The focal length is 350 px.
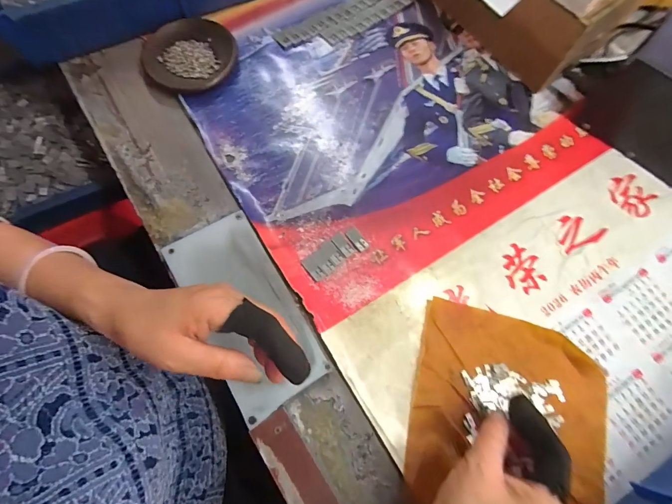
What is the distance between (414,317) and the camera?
14.34 inches

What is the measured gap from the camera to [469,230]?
398 millimetres

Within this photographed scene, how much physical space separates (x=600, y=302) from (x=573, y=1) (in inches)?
12.13

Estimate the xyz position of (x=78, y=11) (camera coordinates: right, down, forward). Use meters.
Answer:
(-0.300, -0.280, 0.410)

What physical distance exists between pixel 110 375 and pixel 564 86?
58.5 cm

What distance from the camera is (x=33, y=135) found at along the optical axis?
1.816ft

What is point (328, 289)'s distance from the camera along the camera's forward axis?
1.221 ft

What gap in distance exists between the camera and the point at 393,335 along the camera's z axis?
0.359 m

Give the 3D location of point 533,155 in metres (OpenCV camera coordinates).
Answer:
(0.238, -0.116, 0.425)

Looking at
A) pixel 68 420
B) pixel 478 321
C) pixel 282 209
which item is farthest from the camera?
pixel 282 209

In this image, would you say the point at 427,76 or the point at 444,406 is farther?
the point at 427,76

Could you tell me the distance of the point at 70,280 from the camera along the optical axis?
0.275 m

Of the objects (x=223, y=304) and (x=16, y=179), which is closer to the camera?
(x=223, y=304)

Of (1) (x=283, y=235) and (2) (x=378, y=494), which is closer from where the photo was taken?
(2) (x=378, y=494)

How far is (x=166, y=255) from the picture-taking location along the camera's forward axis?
374 mm

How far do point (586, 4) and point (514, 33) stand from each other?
0.091 m

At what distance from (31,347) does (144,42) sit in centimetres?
41.8

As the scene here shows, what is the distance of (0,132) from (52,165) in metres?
0.098

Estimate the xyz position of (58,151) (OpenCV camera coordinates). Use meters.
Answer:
(-0.439, -0.159, 0.558)

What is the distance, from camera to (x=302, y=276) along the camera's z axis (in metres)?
0.375

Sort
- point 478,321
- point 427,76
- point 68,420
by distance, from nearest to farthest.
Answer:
point 68,420
point 478,321
point 427,76

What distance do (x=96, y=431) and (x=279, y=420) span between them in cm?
14.7

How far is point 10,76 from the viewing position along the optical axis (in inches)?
23.56
